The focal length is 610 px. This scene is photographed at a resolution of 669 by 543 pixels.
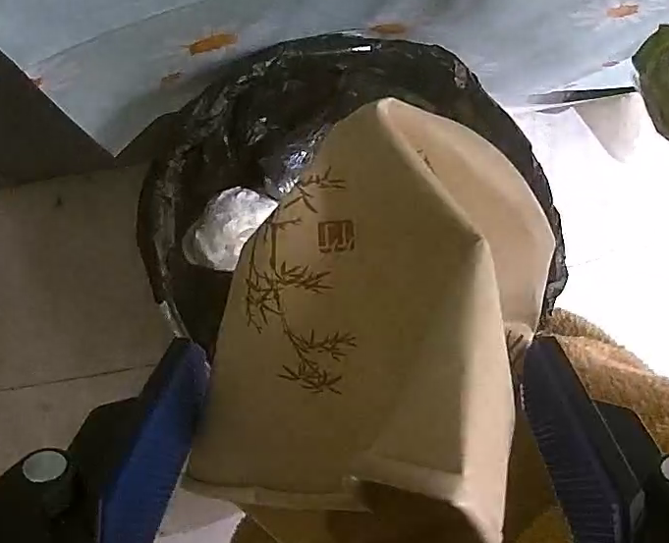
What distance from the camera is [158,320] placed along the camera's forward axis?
0.80 metres

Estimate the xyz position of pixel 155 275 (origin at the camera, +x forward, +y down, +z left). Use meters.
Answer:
(0.311, 0.003, 0.094)

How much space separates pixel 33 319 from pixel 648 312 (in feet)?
3.33

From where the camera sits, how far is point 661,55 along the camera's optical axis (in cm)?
13.1

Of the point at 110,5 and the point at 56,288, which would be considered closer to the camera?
the point at 110,5

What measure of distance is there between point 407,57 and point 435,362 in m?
0.30

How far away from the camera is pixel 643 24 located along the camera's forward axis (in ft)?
0.99

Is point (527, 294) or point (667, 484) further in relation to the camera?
point (527, 294)

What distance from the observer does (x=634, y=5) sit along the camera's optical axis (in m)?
0.27

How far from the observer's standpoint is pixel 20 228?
74.7cm

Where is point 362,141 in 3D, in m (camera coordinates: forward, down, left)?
(0.097, -0.021, -0.005)

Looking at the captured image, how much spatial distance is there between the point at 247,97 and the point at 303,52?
0.137ft

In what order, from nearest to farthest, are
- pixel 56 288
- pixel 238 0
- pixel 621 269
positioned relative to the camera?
pixel 238 0, pixel 56 288, pixel 621 269

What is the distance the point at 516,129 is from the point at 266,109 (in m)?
0.16

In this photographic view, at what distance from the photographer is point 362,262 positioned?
0.298ft

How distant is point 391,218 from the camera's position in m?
0.09

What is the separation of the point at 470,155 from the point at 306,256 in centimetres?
3.2

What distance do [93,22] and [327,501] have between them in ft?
0.60

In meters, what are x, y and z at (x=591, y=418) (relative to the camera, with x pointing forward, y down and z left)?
(0.087, 0.024, -0.040)

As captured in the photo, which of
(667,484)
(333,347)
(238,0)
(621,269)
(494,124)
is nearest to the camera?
(667,484)

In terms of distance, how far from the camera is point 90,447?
0.272ft

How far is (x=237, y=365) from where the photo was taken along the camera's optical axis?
101mm

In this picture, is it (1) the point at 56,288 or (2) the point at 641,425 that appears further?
(1) the point at 56,288
